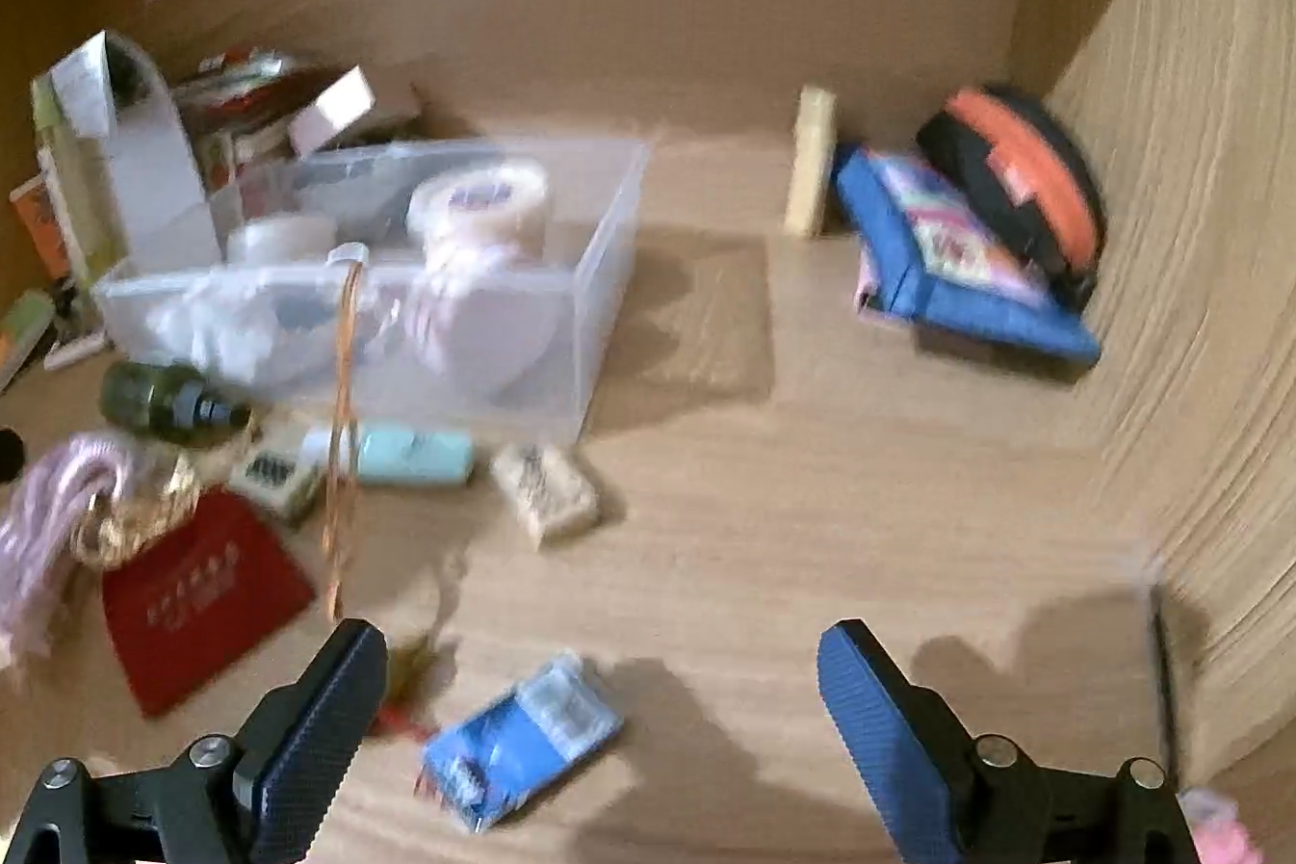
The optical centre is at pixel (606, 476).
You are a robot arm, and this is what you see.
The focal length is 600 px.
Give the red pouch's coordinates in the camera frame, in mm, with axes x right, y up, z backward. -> [-138, -42, -167]
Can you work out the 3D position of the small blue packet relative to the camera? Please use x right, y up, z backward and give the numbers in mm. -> [-20, -69, -140]
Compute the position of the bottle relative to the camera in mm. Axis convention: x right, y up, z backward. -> [-194, 31, -205]
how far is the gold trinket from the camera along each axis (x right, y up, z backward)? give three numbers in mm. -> [-186, -16, -186]
